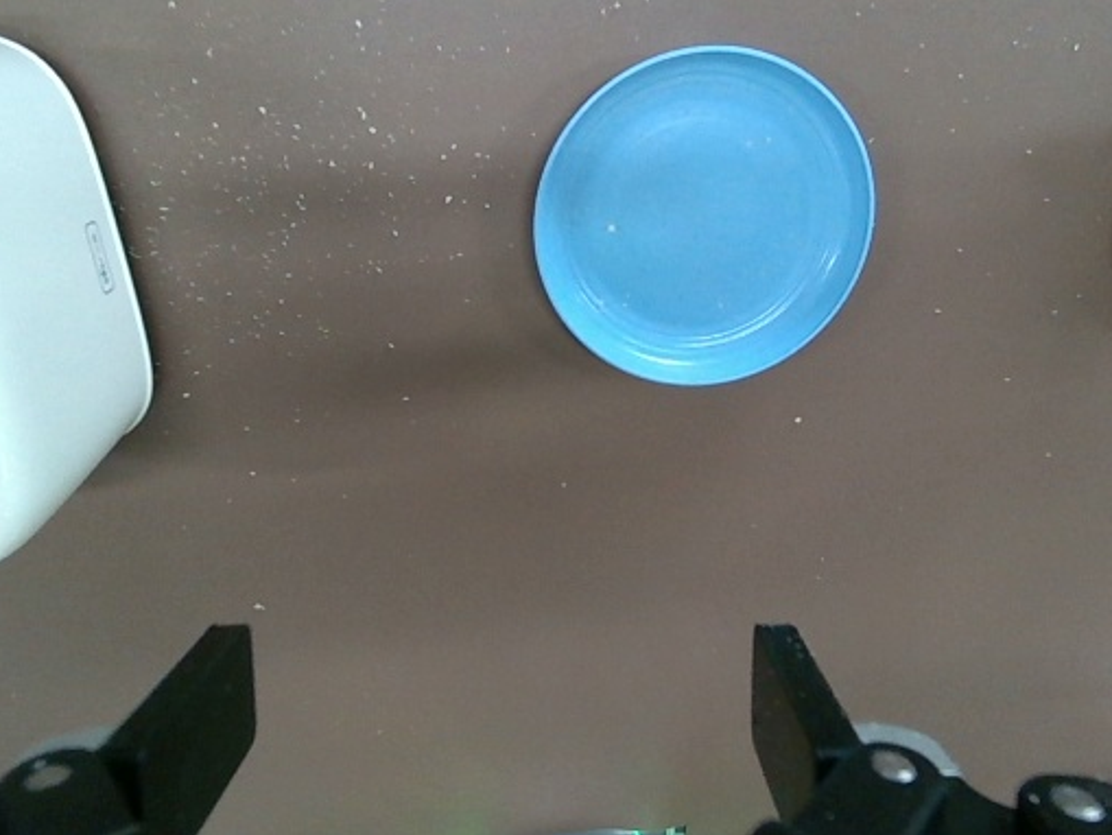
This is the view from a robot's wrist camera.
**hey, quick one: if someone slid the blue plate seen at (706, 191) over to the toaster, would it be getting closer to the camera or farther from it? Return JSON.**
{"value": "closer"}

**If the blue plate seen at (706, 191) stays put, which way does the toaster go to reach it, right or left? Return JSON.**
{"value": "right"}

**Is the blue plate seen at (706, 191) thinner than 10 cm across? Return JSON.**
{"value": false}

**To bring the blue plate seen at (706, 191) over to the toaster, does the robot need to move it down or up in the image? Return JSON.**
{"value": "down"}

